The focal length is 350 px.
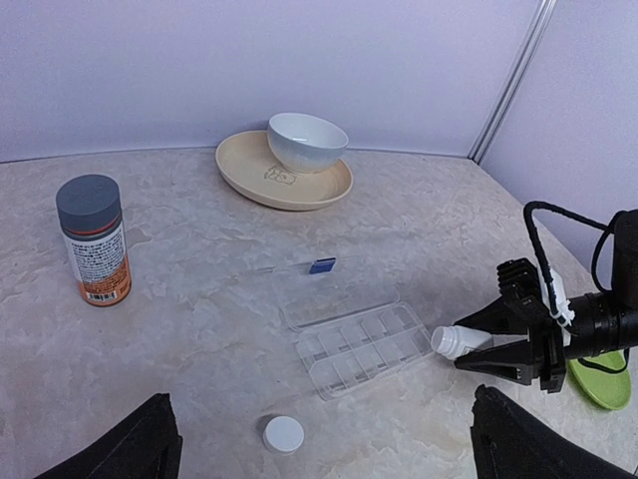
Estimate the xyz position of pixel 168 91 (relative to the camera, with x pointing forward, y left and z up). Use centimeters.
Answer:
(46.3, 22.7, 22.3)

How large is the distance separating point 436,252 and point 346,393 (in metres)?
0.265

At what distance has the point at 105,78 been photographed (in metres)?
0.400

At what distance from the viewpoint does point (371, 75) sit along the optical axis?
0.594 metres

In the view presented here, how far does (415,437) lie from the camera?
260 millimetres

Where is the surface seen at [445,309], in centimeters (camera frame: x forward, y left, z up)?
(39.0, -14.7, -8.2)

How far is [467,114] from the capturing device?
2.518ft

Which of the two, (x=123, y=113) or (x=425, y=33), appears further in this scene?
(x=425, y=33)

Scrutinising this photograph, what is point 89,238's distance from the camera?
0.218 meters

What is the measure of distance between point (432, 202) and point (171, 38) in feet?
1.609

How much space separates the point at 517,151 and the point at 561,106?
0.172 m

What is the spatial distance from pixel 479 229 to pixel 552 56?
0.523 m

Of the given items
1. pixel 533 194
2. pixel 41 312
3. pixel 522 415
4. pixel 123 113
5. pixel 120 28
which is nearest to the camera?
pixel 522 415

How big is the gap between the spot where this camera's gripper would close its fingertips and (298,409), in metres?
0.185

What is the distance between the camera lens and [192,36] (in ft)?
1.384

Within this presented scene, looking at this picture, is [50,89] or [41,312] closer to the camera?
[41,312]

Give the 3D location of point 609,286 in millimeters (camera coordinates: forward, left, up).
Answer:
(597, -648, -105)

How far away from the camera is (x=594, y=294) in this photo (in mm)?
240

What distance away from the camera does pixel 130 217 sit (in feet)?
1.195

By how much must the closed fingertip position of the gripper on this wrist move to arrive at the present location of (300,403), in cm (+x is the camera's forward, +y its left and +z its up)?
(16.8, 1.7, -8.1)

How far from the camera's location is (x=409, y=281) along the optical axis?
0.412m

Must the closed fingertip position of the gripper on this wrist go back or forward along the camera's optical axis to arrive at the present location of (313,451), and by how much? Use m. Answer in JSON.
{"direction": "forward", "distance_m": 0.140}

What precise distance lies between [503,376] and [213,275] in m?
0.299

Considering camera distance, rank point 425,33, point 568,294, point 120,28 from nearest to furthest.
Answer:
point 120,28
point 568,294
point 425,33

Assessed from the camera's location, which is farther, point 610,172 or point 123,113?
point 610,172

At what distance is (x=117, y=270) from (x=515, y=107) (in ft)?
3.030

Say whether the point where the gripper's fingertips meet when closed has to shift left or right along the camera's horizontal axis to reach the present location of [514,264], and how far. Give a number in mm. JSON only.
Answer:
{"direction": "right", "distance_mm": 139}
